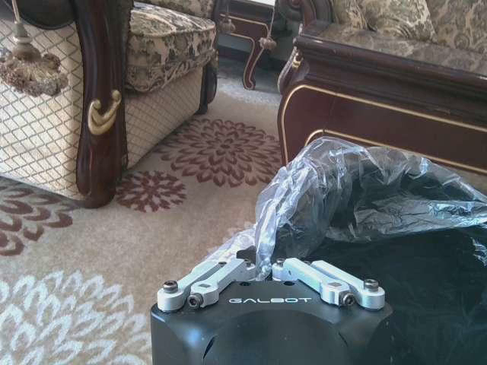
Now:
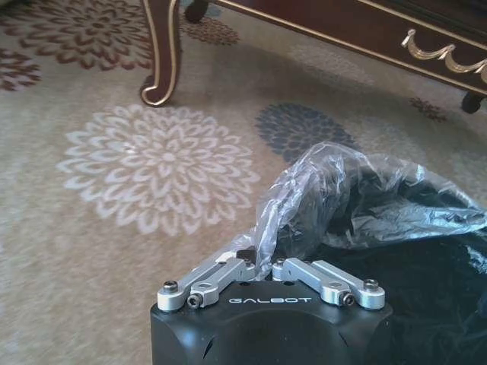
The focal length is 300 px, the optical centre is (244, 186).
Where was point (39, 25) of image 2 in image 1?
[183, 150]
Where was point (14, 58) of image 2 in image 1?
[167, 180]
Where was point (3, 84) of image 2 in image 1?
[160, 202]
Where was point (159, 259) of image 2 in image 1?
out of view
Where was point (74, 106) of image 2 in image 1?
[212, 222]
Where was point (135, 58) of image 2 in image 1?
[255, 173]
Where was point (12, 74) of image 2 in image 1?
[166, 194]
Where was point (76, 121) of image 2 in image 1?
[215, 236]
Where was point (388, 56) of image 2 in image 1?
out of view
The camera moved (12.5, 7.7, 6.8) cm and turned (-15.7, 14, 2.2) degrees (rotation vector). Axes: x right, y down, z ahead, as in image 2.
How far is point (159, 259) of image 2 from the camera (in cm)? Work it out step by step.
Match in image 1: out of view, so can't triangulate
Estimated depth ≈ 53.9 cm
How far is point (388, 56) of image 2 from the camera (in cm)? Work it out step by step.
Match in image 1: out of view, so can't triangulate
Estimated depth ≈ 71.7 cm
